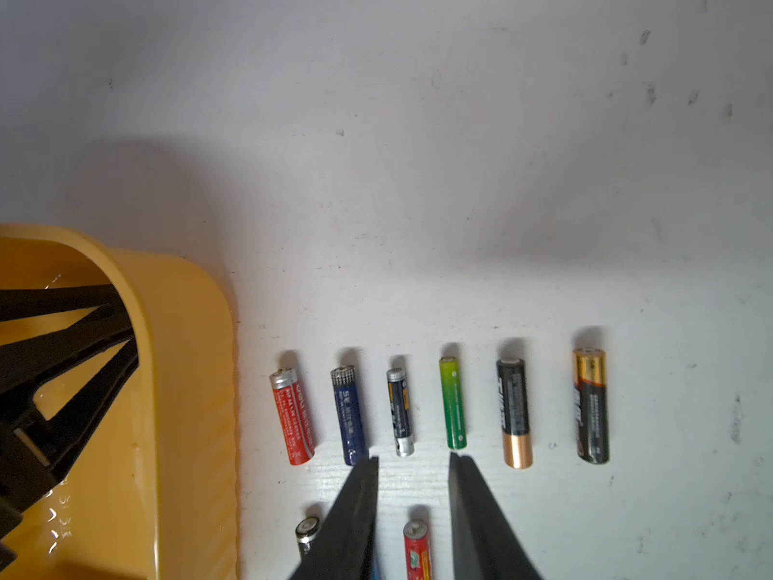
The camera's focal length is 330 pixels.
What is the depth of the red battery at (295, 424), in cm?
16.5
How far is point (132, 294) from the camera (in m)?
0.124
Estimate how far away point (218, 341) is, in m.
0.170
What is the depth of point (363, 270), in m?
0.175
